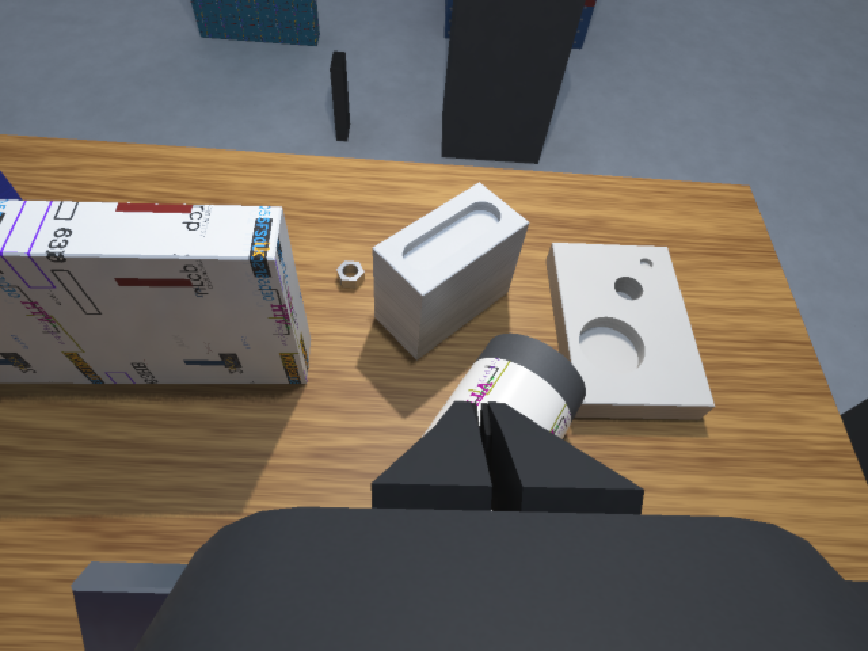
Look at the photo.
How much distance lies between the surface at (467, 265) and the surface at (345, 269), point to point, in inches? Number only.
3.3

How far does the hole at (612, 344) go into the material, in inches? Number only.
0.4

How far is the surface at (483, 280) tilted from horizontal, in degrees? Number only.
90

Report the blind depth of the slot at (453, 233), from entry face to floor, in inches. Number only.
0.2

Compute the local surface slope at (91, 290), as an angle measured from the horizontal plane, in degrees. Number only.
90

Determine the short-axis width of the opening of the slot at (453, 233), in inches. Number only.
0.7

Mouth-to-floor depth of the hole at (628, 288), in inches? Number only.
0.5

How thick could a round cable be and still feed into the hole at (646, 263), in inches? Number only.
0.3

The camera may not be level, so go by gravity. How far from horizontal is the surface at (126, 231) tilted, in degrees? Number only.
0

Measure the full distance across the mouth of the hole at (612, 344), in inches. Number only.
1.3

